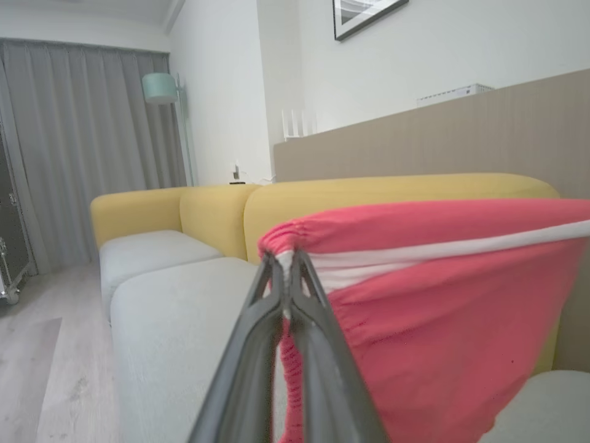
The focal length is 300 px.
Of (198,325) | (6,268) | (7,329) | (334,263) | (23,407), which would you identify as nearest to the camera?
(334,263)

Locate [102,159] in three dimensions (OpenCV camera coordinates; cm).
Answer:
(-184.4, -59.9, 281.2)

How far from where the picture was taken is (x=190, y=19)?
2.46 metres

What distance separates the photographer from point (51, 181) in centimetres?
259.5

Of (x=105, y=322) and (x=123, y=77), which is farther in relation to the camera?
(x=123, y=77)

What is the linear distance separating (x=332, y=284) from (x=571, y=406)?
55.3 centimetres

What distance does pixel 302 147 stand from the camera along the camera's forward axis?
1.50 m

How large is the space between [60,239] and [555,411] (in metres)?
3.38

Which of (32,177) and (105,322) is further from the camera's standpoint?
(32,177)

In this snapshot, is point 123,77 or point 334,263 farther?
point 123,77

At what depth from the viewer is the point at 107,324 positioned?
1504 millimetres

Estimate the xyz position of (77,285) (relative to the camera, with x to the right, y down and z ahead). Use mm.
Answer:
(-1634, 477, 2147)

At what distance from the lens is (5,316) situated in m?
1.65

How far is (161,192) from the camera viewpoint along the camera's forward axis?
2.40 metres

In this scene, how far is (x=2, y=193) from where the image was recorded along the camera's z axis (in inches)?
77.58

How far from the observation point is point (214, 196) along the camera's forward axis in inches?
67.98

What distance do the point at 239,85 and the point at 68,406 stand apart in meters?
1.81

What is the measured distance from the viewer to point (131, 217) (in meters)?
2.24

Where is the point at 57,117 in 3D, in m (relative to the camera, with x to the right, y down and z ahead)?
(-2.127, -0.933, 2.597)

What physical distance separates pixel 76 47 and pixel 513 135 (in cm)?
344.4

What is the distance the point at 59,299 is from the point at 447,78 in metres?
2.48

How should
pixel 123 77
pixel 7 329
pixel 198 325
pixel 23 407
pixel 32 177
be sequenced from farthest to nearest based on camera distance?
pixel 123 77, pixel 32 177, pixel 7 329, pixel 23 407, pixel 198 325

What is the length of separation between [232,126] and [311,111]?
0.59 m
